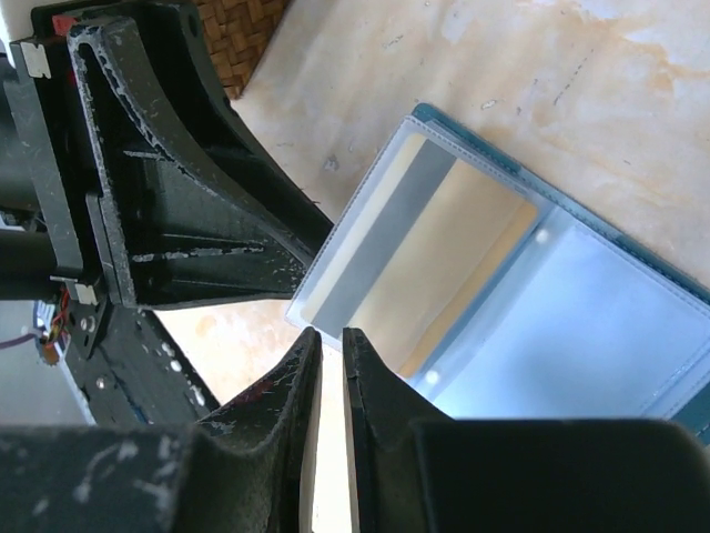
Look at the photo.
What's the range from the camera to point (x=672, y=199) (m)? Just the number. 0.15
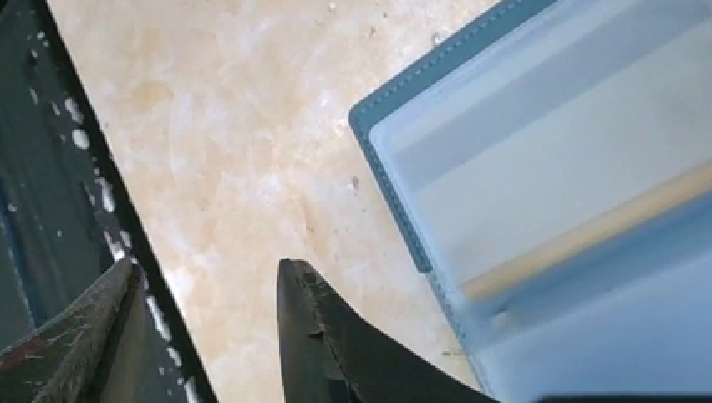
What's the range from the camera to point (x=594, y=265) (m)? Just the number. 0.19
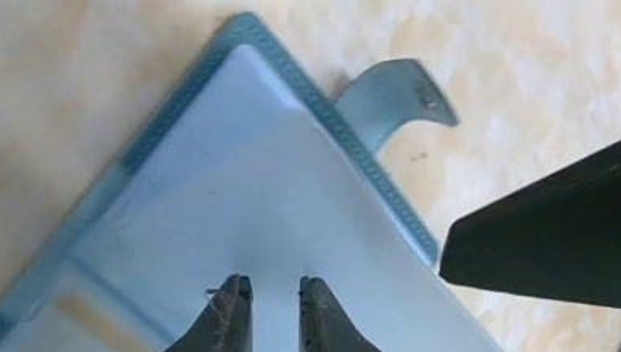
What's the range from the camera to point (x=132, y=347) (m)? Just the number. 0.16
